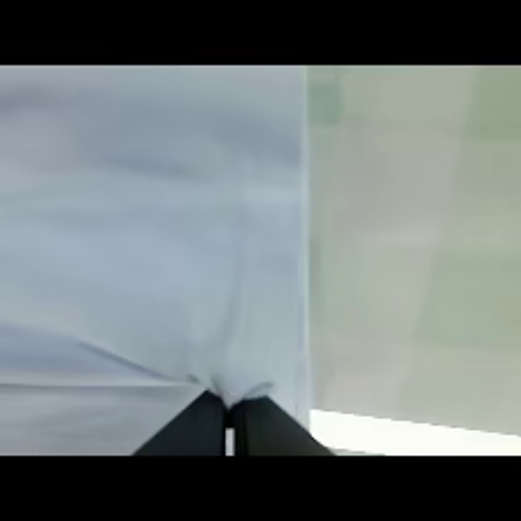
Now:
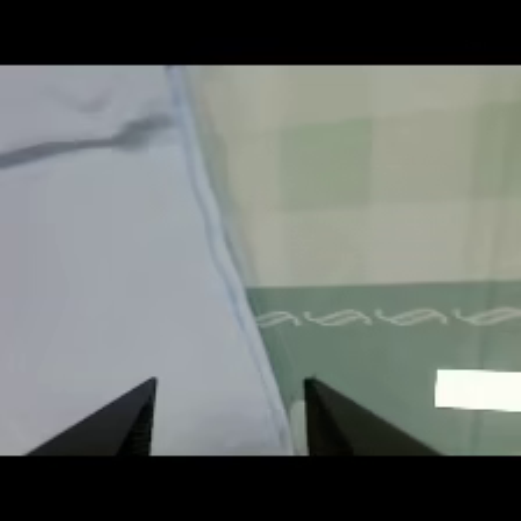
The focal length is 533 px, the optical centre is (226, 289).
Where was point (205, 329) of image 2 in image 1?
out of view
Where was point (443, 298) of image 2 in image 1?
out of view
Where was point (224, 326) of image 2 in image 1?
out of view
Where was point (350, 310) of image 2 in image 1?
out of view
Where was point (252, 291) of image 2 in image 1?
out of view
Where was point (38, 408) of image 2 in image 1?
out of view
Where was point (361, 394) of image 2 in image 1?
out of view
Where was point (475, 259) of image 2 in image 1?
out of view
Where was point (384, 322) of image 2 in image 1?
out of view
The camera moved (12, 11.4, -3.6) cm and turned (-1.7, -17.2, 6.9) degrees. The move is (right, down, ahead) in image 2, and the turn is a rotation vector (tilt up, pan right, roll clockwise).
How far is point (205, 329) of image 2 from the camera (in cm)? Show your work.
Match in image 1: out of view, so can't triangulate
Depth ≈ 29.9 cm
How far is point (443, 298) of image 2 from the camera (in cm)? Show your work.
Match in image 1: out of view, so can't triangulate
Depth ≈ 26.0 cm
